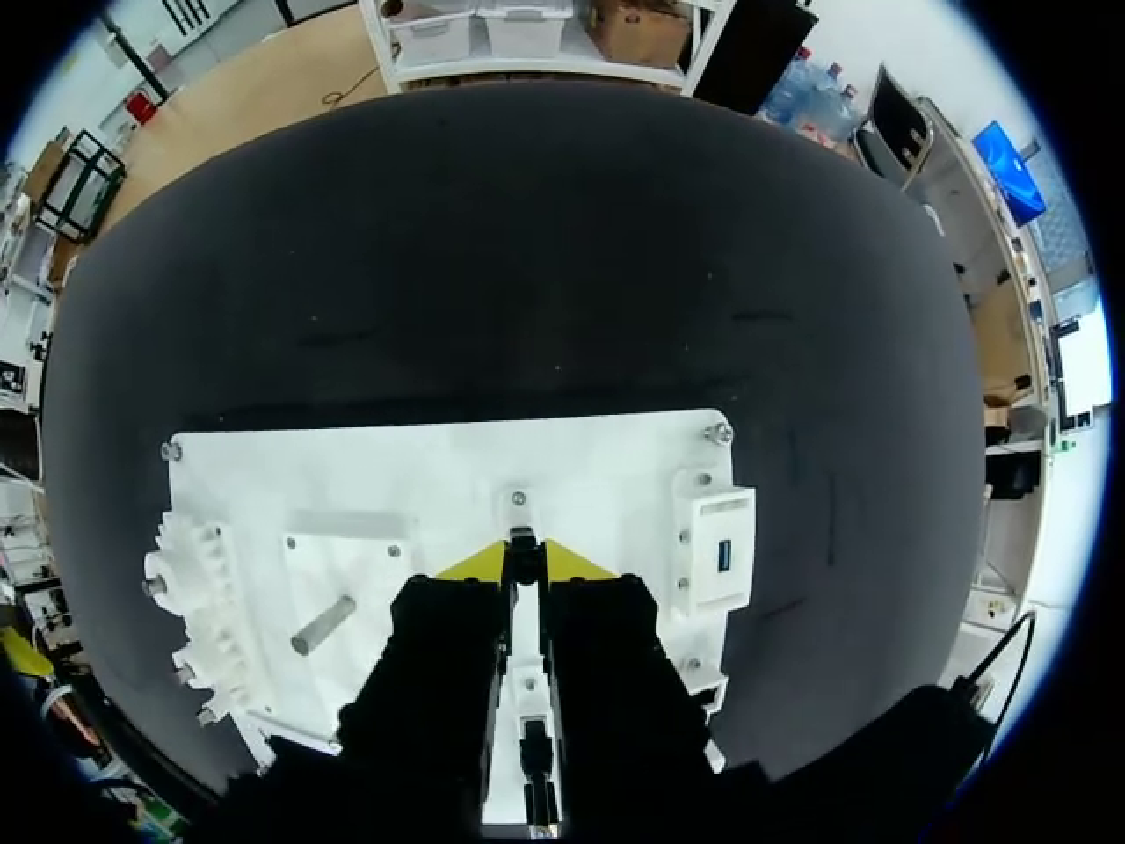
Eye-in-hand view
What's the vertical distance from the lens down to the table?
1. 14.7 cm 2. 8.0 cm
1.
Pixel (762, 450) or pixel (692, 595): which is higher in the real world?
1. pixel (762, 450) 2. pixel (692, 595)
2.
